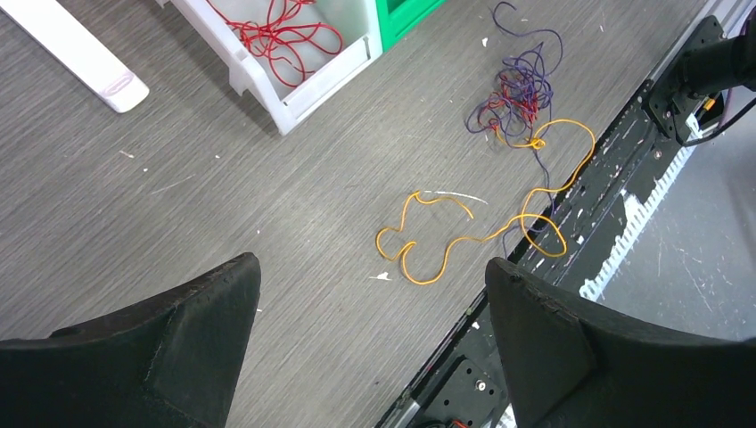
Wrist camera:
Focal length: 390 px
Which direction, left or right, aligns the end effector with the white plastic bin @ column 290, row 104?
Left.
What's the along-axis gap between the gripper tips and the white plastic bin @ column 290, row 104 in millimetres?
186 millimeters.
